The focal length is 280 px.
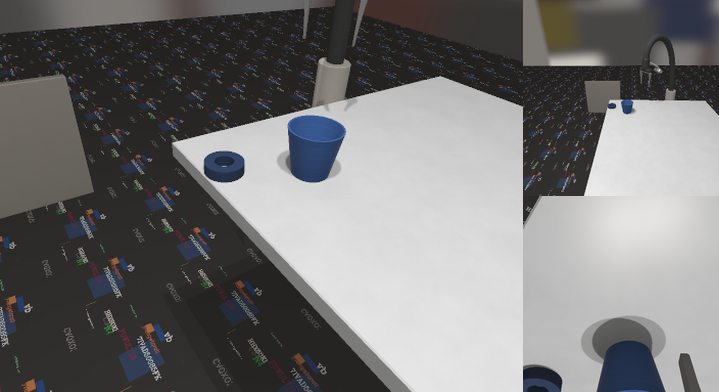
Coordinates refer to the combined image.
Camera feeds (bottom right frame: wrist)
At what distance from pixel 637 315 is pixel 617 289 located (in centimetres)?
4.6

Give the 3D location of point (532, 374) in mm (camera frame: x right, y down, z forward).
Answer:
(-124, 112, 387)

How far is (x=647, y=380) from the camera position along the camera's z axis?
1.022ft

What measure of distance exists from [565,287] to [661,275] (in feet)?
0.348

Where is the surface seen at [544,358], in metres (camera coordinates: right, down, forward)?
(-0.106, 0.090, 0.385)

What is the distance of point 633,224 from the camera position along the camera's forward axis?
266 mm

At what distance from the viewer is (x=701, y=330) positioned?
1.174 feet

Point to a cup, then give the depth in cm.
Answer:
(629, 369), 32.0 cm

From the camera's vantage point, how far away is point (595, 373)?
0.409m

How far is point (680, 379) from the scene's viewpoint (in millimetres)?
421

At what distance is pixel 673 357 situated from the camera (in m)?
0.388

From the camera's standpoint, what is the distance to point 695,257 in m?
0.291

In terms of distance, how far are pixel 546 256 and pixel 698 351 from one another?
0.236 meters

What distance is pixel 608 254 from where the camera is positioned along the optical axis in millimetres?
286
